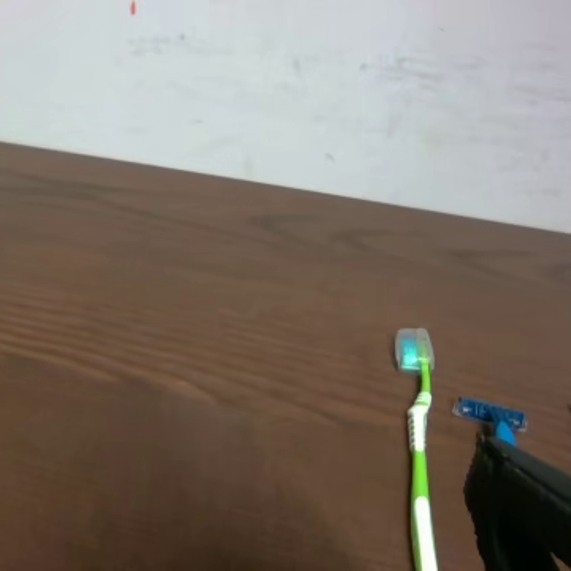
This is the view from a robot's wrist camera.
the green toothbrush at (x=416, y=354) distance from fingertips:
0.297 m
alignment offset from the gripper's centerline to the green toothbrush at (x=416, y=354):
right 0.141 m; down 0.126 m
